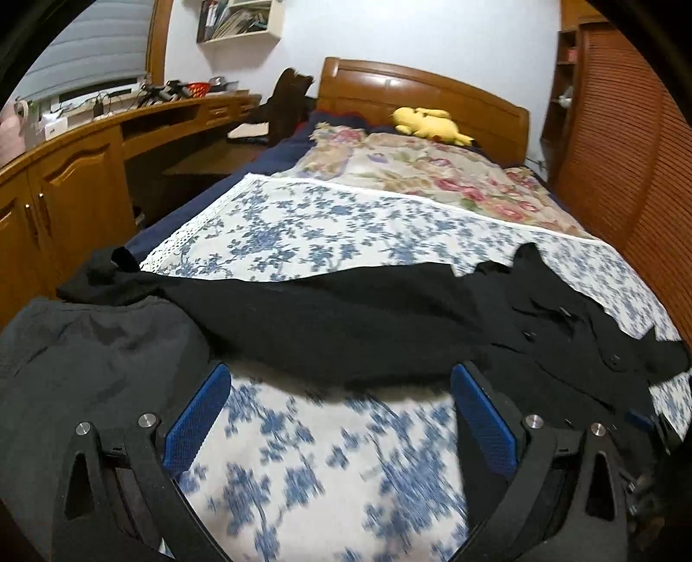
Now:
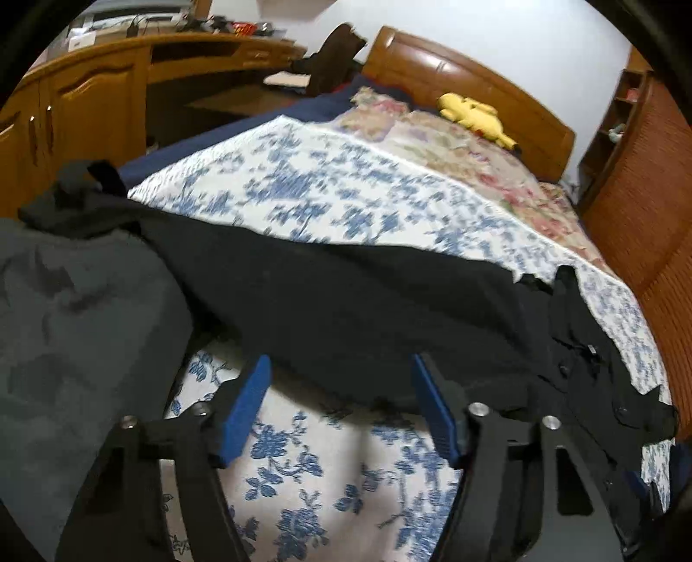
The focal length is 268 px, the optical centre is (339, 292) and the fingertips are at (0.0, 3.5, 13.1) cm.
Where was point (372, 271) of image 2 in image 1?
[332, 292]
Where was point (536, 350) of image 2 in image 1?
[489, 324]
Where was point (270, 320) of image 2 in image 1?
[258, 337]
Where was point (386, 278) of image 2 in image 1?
[343, 294]
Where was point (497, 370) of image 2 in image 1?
[441, 345]
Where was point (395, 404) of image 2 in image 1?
[361, 382]
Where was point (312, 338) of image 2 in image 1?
[288, 345]
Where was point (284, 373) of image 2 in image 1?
[275, 372]
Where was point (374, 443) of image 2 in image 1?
[349, 414]
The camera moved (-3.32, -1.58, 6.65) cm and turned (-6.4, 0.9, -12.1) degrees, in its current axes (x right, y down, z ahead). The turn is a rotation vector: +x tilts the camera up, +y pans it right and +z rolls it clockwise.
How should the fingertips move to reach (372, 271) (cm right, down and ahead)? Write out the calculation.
In image 1: (332, 292)
Lens distortion: small
Corrected for the turn = (332, 292) rotated by (6.4, -0.9, 12.1) degrees = (331, 260)
Parallax in x = 331 - 372 = -41 px
Pixels from centre = 331 - 339 = -8 px
Depth = (focal length · move right - pixels from centre · move ahead) / parallax = (268 · (-3.32) - (-8) · 6.65) / (-41) = (-889.76 - (-53.2)) / (-41) = -836.56 / (-41) = 20.4 cm
Right of the camera = (x - centre x) · depth / focal length = (372 - 339) · 20.4 / 268 = 2.5 cm
Down from the camera = (y - centre y) · depth / focal length = (271 - 292) · 20.4 / 268 = -1.6 cm
Offset = (right, down, depth) - fingertips = (2.5, -1.6, 20.4) - (0.0, 3.5, 13.1) = (2.5, -5.1, 7.3) cm
Is that point where the fingertips would close? no
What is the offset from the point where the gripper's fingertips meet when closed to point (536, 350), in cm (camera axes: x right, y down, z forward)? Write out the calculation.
In image 1: (489, 324)
Lens distortion: too large to triangulate
Depth ≈ 20.0 cm
Right of the camera ≈ 18.9 cm
Down from the camera ≈ 5.5 cm
Offset = (right, down, depth) - fingertips = (18.9, 5.5, 20.0) - (0.0, 3.5, 13.1) = (18.9, 2.0, 6.9) cm
Is that point where the fingertips would close? no
